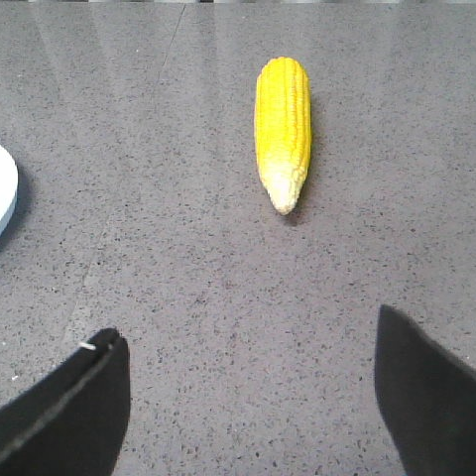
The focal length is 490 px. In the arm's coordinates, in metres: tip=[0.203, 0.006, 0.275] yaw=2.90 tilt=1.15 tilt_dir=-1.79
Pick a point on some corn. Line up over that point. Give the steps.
Corn: at (283, 93)
Spot straight below the gripper: below the picture
Error right in the picture ≈ 0.022 m
Error up in the picture ≈ 0.316 m
Picture right, in the arm's axes = (cos(yaw), sin(yaw)) = (cos(2.90), sin(2.90)) = (-0.971, 0.239)
Picture up, in the arm's axes = (-sin(yaw), cos(yaw)) = (-0.239, -0.971)
Move = error right * picture right + error up * picture up = 0.022 * (-0.971, 0.239) + 0.316 * (-0.239, -0.971) = (-0.097, -0.302) m
Target = tip + move = (0.203, 0.006) + (-0.097, -0.302) = (0.106, -0.296) m
Length of the move = sqrt((-0.097)^2 + (-0.302)^2) = 0.317 m
Lined up to begin with (within 0.02 m)? 0.317 >= 0.02, so no
